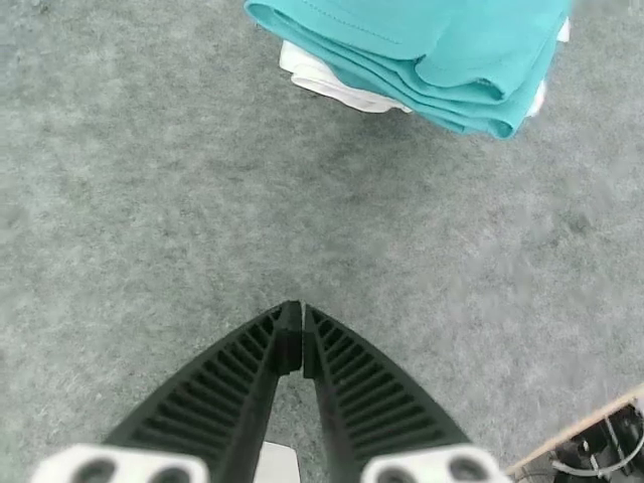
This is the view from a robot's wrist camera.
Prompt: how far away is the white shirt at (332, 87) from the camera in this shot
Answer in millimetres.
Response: About 249 millimetres

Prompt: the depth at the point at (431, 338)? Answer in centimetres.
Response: About 25.7 centimetres

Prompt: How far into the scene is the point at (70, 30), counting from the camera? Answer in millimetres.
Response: About 243 millimetres

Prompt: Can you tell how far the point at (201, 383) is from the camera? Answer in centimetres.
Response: About 9.9 centimetres

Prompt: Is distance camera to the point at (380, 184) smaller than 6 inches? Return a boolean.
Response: False

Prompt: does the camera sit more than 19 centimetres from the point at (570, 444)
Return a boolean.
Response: True

